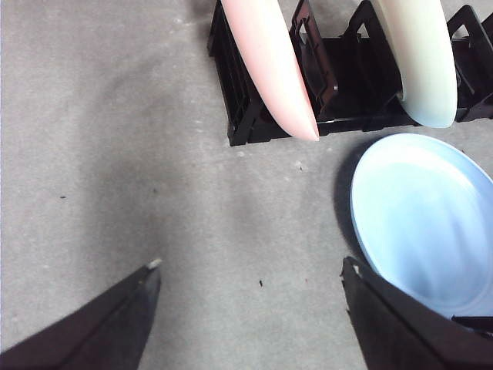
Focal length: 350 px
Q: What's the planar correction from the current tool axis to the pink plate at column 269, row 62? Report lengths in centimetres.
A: The gripper should go 1.1 cm right and 6.6 cm up.
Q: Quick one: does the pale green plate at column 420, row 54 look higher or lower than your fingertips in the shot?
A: In the shot, the pale green plate at column 420, row 54 appears higher than the fingertips.
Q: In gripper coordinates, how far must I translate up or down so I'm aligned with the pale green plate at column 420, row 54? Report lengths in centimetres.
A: It's 7.1 cm up.
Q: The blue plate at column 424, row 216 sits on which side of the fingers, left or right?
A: The blue plate at column 424, row 216? right.
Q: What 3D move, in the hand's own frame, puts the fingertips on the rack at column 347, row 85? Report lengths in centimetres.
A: The TCP reaches the rack at column 347, row 85 after a tool-frame translation of 10.4 cm right, 3.8 cm up and 29.9 cm forward.
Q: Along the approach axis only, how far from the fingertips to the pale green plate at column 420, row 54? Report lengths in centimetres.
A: Approx. 18.0 cm.
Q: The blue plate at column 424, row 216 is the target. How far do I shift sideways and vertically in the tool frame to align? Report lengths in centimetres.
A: Go 18.4 cm right and 9.3 cm down.
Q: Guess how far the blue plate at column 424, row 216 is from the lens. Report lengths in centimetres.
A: Its depth is about 37.9 cm.
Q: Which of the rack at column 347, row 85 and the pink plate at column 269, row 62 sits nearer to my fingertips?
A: That would be the pink plate.
